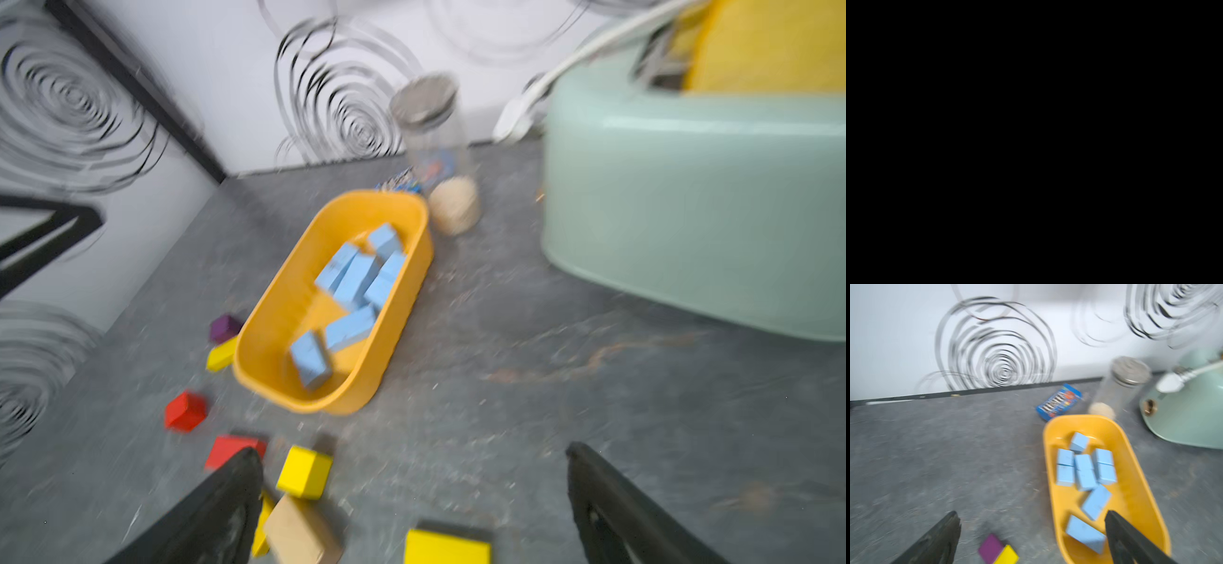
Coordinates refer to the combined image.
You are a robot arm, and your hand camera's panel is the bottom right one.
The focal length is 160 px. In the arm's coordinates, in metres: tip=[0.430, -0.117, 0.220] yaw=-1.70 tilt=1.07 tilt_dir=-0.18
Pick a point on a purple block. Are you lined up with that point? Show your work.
Purple block: pixel (991, 547)
Where the gripper would land, going straight down: (1021, 530)
Gap right in the picture ≈ -0.046 m
Gap up in the picture ≈ -0.021 m
Picture right, in the arm's axes = (cos(yaw), sin(yaw)) = (cos(-1.70), sin(-1.70)) = (-0.129, -0.992)
Picture up, in the arm's axes = (-sin(yaw), cos(yaw)) = (0.992, -0.129)
Move = gap right × picture right + gap up × picture up = -0.046 × (-0.129, -0.992) + (-0.021) × (0.992, -0.129) = (-0.015, 0.048) m
Goal = tip + move = (0.430, -0.117) + (-0.015, 0.048) = (0.415, -0.069) m
Length of the move = √((-0.015)² + 0.048²) = 0.050 m
Lined up (within 0.02 m)? 0.050 ≥ 0.02, so no
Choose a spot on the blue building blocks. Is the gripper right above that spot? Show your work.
Blue building blocks: pixel (1085, 475)
Where the gripper would land, going straight down: (1021, 530)
Gap right in the picture ≈ 0.119 m
Gap up in the picture ≈ 0.081 m
Picture right, in the arm's axes = (cos(yaw), sin(yaw)) = (cos(-1.70), sin(-1.70)) = (-0.129, -0.992)
Picture up, in the arm's axes = (-sin(yaw), cos(yaw)) = (0.992, -0.129)
Move = gap right × picture right + gap up × picture up = 0.119 × (-0.129, -0.992) + 0.081 × (0.992, -0.129) = (0.065, -0.128) m
Goal = tip + move = (0.430, -0.117) + (0.065, -0.128) = (0.495, -0.245) m
Length of the move = √(0.065² + (-0.128)²) = 0.144 m
Lined up (within 0.02 m)? 0.144 ≥ 0.02, so no
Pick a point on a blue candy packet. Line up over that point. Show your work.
Blue candy packet: pixel (1058, 401)
Where the gripper would land, going straight down: (1021, 530)
Gap right in the picture ≈ 0.092 m
Gap up in the picture ≈ 0.274 m
Picture right, in the arm's axes = (cos(yaw), sin(yaw)) = (cos(-1.70), sin(-1.70)) = (-0.129, -0.992)
Picture up, in the arm's axes = (-sin(yaw), cos(yaw)) = (0.992, -0.129)
Move = gap right × picture right + gap up × picture up = 0.092 × (-0.129, -0.992) + 0.274 × (0.992, -0.129) = (0.260, -0.127) m
Goal = tip + move = (0.430, -0.117) + (0.260, -0.127) = (0.690, -0.244) m
Length of the move = √(0.260² + (-0.127)²) = 0.289 m
Already lined up (within 0.02 m)? 0.289 ≥ 0.02, so no
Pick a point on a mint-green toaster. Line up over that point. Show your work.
Mint-green toaster: pixel (1201, 414)
Where the gripper would land, going straight down: (1021, 530)
Gap right in the picture ≈ 0.337 m
Gap up in the picture ≈ 0.170 m
Picture right, in the arm's axes = (cos(yaw), sin(yaw)) = (cos(-1.70), sin(-1.70)) = (-0.129, -0.992)
Picture up, in the arm's axes = (-sin(yaw), cos(yaw)) = (0.992, -0.129)
Move = gap right × picture right + gap up × picture up = 0.337 × (-0.129, -0.992) + 0.170 × (0.992, -0.129) = (0.125, -0.356) m
Goal = tip + move = (0.430, -0.117) + (0.125, -0.356) = (0.555, -0.473) m
Length of the move = √(0.125² + (-0.356)²) = 0.377 m
Already lined up (within 0.02 m)? 0.377 ≥ 0.02, so no
